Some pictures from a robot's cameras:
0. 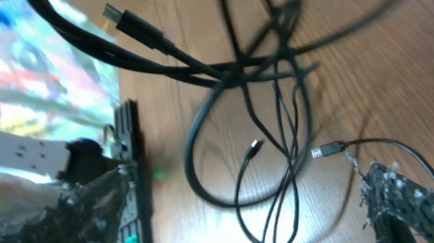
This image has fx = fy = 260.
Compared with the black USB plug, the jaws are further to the left in the image.
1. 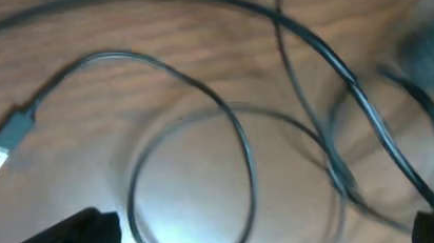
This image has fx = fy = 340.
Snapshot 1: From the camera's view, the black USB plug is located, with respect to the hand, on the left.
